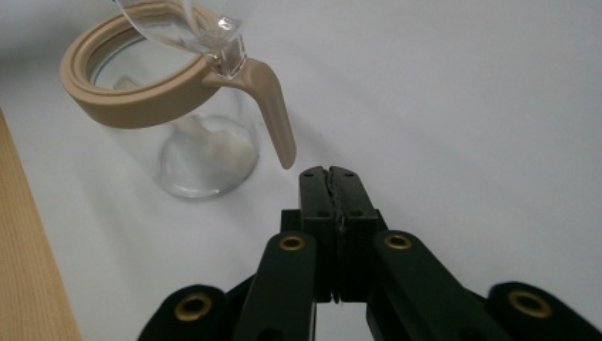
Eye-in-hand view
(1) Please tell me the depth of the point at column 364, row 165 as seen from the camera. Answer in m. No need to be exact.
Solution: 0.21 meters
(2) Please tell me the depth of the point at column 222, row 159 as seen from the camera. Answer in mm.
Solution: 209 millimeters
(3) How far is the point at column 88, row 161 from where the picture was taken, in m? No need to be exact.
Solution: 0.23 meters
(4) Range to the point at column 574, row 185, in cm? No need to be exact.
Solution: 19 centimeters
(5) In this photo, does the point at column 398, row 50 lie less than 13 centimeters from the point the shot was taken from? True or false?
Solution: false
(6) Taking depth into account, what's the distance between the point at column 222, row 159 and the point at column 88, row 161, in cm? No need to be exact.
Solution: 11 centimeters
